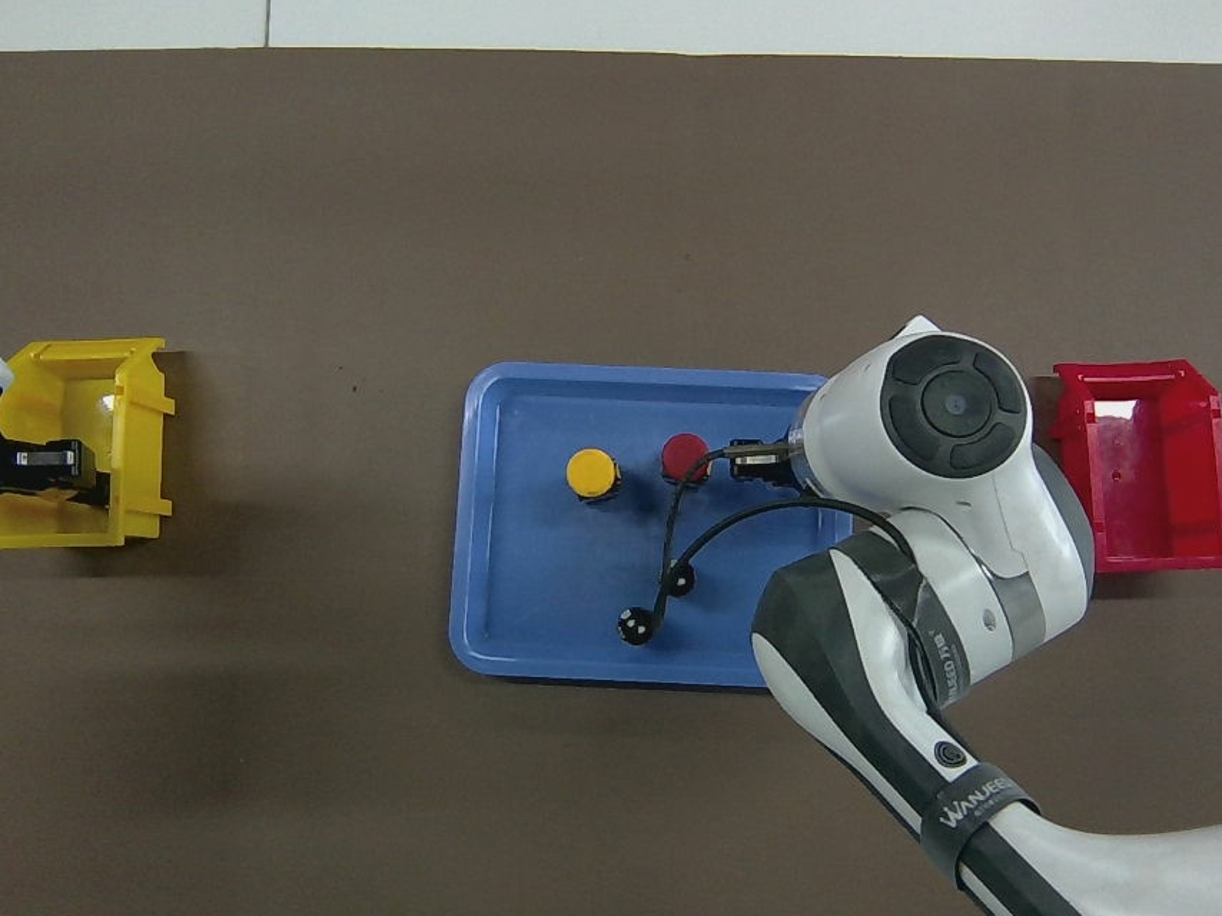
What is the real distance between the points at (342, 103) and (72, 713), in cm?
58.4
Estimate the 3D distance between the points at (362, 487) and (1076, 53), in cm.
75.5
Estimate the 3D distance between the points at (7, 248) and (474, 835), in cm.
66.7
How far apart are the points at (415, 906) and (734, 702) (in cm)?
31.4
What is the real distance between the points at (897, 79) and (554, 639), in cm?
58.8
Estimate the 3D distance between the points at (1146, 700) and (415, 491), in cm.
65.5
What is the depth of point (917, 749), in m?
0.44
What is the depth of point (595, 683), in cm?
83.0
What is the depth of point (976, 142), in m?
0.89
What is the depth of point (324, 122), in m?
0.89
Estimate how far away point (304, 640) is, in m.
0.84
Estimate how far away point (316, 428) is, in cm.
86.4
